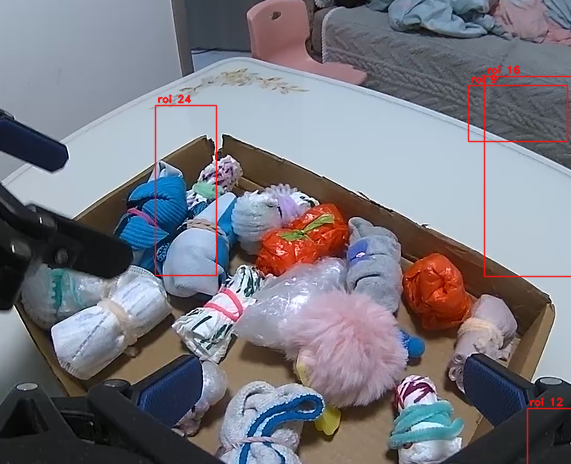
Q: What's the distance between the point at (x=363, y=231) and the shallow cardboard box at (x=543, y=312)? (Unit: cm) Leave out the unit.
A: 10.7
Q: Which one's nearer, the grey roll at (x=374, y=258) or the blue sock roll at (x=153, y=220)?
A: grey roll
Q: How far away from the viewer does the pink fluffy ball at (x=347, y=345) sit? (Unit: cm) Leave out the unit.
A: 13.7
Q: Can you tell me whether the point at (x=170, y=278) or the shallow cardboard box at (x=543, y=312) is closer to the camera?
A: shallow cardboard box at (x=543, y=312)
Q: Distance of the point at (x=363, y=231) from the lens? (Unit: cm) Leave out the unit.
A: 18.4
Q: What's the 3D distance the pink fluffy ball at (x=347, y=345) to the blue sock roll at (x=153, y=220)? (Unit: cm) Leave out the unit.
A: 13.5
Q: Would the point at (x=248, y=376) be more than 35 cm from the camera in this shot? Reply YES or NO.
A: NO.
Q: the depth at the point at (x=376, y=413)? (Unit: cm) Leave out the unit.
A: 14.2
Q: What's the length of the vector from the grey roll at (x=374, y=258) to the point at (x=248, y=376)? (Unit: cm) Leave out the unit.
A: 9.1
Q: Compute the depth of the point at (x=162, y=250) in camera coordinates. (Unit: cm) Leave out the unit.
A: 19.3
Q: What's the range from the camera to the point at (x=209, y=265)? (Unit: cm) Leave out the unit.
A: 18.5
